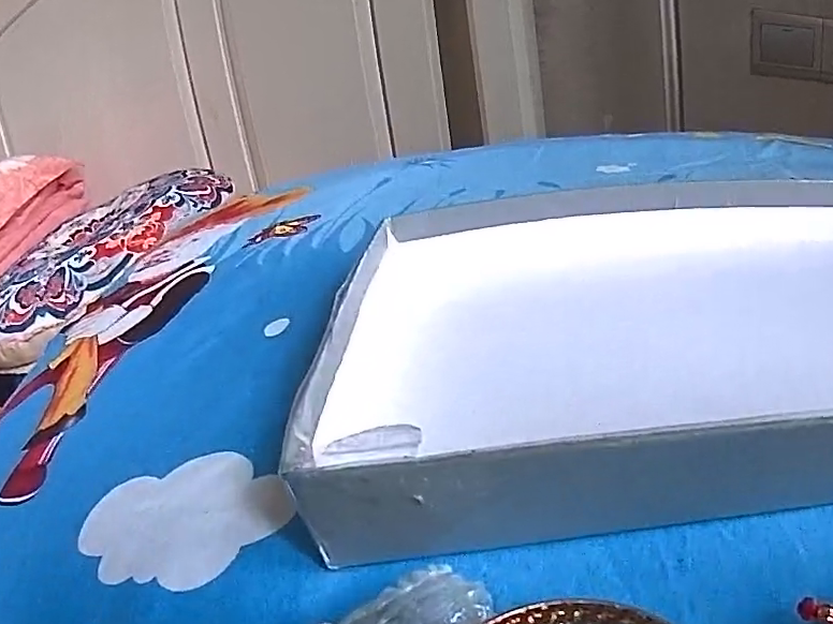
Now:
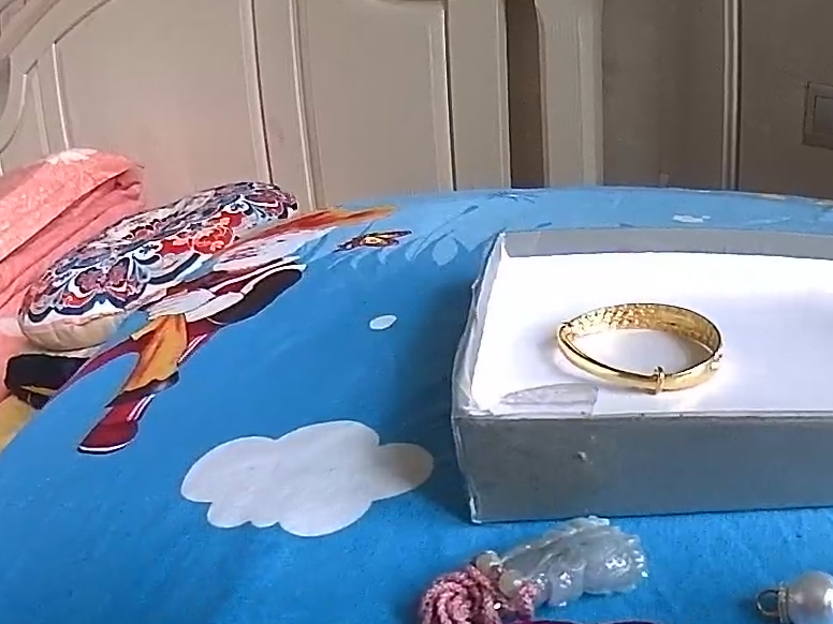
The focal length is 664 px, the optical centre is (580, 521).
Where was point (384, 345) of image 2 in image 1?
[274, 356]
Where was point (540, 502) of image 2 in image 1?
[392, 543]
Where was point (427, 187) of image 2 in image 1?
[362, 152]
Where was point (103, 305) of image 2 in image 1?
[44, 318]
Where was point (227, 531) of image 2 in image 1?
[112, 588]
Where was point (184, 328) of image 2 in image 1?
[95, 352]
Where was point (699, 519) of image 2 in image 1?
[567, 546]
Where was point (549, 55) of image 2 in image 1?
[476, 5]
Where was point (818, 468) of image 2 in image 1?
[698, 482]
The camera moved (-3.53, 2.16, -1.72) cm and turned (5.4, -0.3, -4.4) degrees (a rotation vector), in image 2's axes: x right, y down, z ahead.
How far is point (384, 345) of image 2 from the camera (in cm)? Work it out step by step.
Same point in image 1: (274, 356)
Lens distortion: too large to triangulate
Depth by eye ≈ 26.7 cm
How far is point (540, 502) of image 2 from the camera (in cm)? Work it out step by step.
Same point in image 1: (392, 543)
Lens distortion: small
Without the rotation = (392, 543) rotated by (-5.4, 0.3, 4.4) degrees = (391, 591)
Disparity in x = 391 − 540 = -149 px
Pixels from centre = 391 − 580 = -189 px
Depth = (focal length × move right − pixels from centre × move ahead) ÷ disparity = (664 × (-3.53) − (-189) × (-1.72)) ÷ (-149) = (-2343.92 − 325.08) ÷ (-149) = -2669 ÷ (-149) = 17.9 cm
